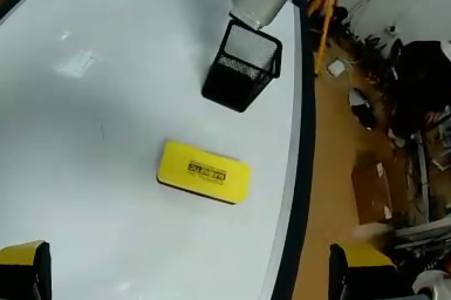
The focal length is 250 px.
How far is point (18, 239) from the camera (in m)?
0.224
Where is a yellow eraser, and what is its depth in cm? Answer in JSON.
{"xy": [196, 170], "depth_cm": 28.4}
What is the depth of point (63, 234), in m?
0.243
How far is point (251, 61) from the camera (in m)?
0.338
